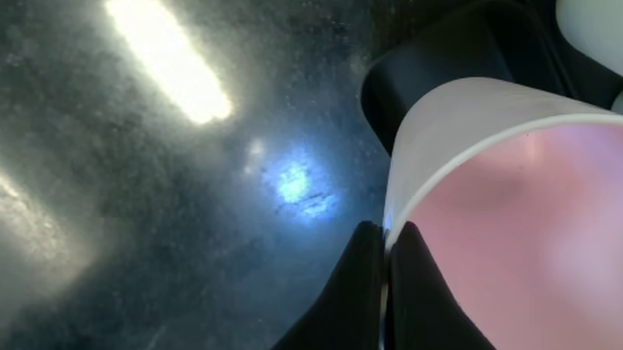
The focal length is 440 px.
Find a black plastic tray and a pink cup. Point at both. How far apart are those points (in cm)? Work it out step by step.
Black plastic tray: pixel (484, 42), depth ≈ 24.5 cm
Pink cup: pixel (580, 215), depth ≈ 14.8 cm
Offset in the image plane ≈ 7.5 cm
Depth offset = 24.5 - 14.8 = 9.7 cm
Straight-line distance = √(offset in the image plane² + depth offset²) = √(7.5² + 9.7²) = 12.3 cm
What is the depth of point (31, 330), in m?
0.257
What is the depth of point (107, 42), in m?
0.223
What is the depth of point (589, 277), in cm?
13.6
